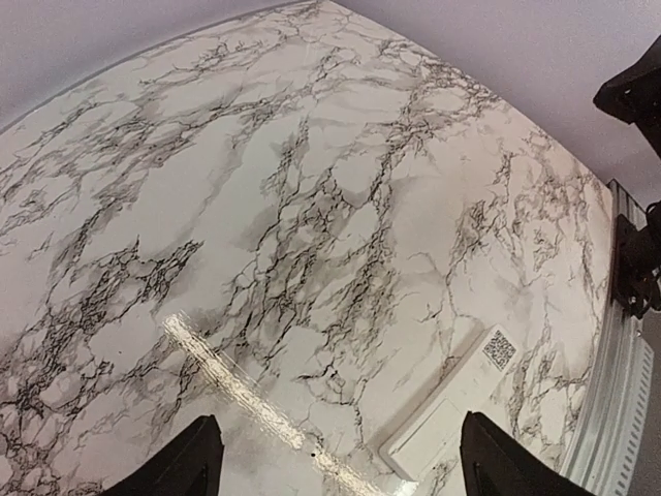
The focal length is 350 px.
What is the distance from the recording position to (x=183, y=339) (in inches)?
9.14

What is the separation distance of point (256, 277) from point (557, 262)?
341 millimetres

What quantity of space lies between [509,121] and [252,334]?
0.516 metres

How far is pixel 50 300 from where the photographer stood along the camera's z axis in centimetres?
21.5

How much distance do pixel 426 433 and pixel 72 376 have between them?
0.849ft

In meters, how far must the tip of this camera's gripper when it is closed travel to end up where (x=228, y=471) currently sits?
0.155

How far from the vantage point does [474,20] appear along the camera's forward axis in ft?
1.669

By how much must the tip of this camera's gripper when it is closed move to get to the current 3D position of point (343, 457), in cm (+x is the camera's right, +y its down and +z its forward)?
(0.3, 8.8, 12.4)

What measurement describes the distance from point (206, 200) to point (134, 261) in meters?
0.084

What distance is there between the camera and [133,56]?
386 mm

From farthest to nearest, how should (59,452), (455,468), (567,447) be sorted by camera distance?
(567,447) > (455,468) > (59,452)

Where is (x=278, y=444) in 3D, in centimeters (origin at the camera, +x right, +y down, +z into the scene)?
(-4.0, 12.9, 21.2)

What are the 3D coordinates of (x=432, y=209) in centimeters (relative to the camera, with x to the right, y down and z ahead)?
(9.9, -4.8, 35.2)

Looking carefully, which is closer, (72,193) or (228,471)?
(228,471)

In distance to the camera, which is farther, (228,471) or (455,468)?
(455,468)

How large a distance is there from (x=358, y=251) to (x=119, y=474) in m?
0.261

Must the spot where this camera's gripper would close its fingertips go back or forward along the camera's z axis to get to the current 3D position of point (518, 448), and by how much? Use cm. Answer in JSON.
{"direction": "back", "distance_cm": 2.6}

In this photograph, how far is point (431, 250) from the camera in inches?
12.74

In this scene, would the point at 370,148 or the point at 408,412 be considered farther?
the point at 370,148

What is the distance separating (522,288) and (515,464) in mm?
309

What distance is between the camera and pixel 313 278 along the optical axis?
0.924ft

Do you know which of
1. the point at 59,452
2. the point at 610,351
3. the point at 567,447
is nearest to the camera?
the point at 59,452

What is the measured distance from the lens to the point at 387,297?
0.946 ft

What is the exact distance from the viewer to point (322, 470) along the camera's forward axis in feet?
0.685

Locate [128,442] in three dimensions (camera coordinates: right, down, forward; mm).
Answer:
(-142, 128, 186)

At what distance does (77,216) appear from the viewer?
0.255 metres

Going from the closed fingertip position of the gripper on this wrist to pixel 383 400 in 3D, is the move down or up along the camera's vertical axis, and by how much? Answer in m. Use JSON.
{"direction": "down", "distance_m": 0.055}
